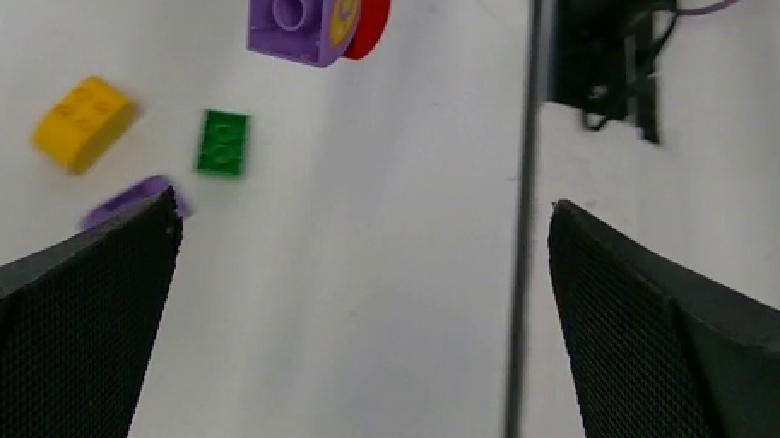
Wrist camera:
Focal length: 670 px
### 8 centimetres of clearance, enough for the yellow brick near (89, 118)? Return a boolean.
true

### Tell me the distance from the camera to the yellow brick near (89, 118). Give it in cm. A rough figure will do. Spell it out.
forty-two centimetres

### how wide the green brick near (223, 144) is, in cm? A rough figure will do. Spell it out.
three centimetres

### Work out how far the yellow brick near (89, 118) is from the green brick near (223, 144). Give it in cm. A rough figure will do. Spell it out.
nine centimetres

### Estimate the distance between the camera and the green brick near (223, 144). Give it in cm. A rough figure will do. Spell it out.
forty-six centimetres

